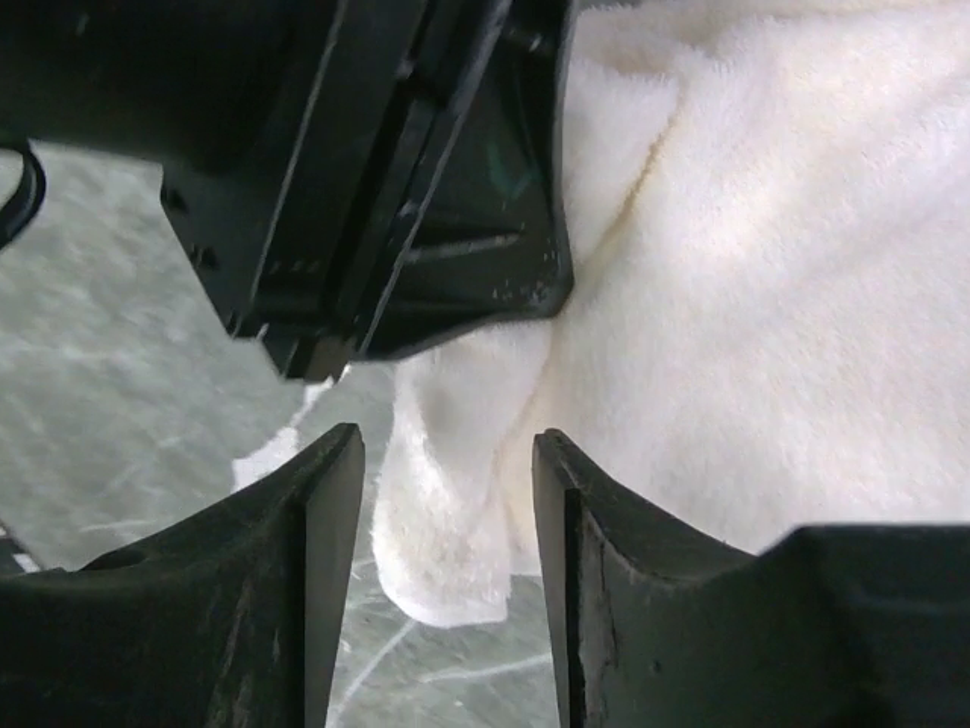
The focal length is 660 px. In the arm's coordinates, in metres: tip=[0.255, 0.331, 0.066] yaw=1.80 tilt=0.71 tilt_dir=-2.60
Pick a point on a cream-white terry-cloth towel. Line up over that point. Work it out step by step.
Cream-white terry-cloth towel: pixel (816, 360)
Where the gripper would land: (482, 407)
Error right in the image ≈ 0.084 m
Error up in the image ≈ 0.015 m
Image right, in the arm's axes = (cos(yaw), sin(yaw)) = (cos(1.80), sin(1.80)) = (-0.227, 0.974)
Image up, in the arm's axes = (-sin(yaw), cos(yaw)) = (-0.974, -0.227)
Move = error right * image right + error up * image up = 0.084 * (-0.227, 0.974) + 0.015 * (-0.974, -0.227) = (-0.034, 0.078) m
New position = tip + move = (0.255, 0.331) + (-0.034, 0.078) = (0.221, 0.409) m
Distance to move = sqrt((-0.034)^2 + 0.078^2) = 0.085 m
Lined up before moving (within 0.02 m)? 0.085 >= 0.02, so no
